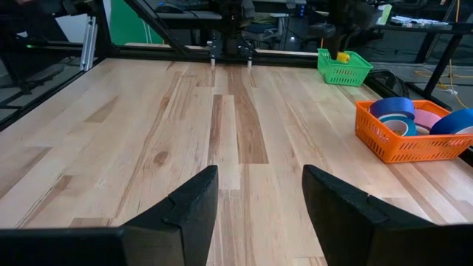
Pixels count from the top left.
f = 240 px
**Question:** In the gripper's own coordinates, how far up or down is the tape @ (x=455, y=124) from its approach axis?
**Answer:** down: 4.9 centimeters

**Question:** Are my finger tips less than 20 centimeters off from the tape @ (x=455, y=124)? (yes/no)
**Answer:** no

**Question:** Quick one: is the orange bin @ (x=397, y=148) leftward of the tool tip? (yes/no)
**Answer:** no

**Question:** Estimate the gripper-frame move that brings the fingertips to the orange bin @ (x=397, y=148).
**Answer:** right: 21.1 centimeters, down: 8.3 centimeters, forward: 21.1 centimeters

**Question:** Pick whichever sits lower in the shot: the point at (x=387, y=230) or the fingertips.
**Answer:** the point at (x=387, y=230)

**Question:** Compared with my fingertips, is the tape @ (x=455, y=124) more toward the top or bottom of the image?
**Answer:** top

